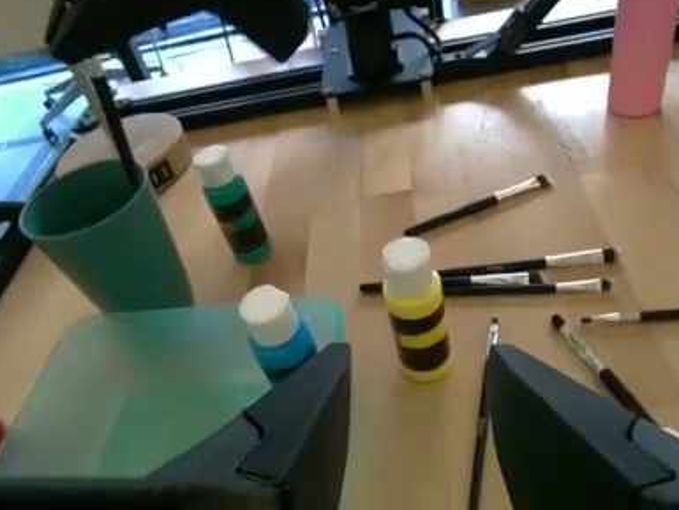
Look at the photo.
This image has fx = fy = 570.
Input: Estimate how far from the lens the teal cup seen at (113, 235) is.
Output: 363 millimeters.
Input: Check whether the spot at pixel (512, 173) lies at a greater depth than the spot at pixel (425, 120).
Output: No
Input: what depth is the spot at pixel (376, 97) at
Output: About 660 millimeters from the camera.
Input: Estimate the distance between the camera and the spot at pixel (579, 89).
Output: Close to 585 millimeters.
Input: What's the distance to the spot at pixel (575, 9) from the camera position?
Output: 671 millimeters from the camera.
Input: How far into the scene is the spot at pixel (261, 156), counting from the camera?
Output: Looks like 615 millimeters.
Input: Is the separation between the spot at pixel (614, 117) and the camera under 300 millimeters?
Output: No
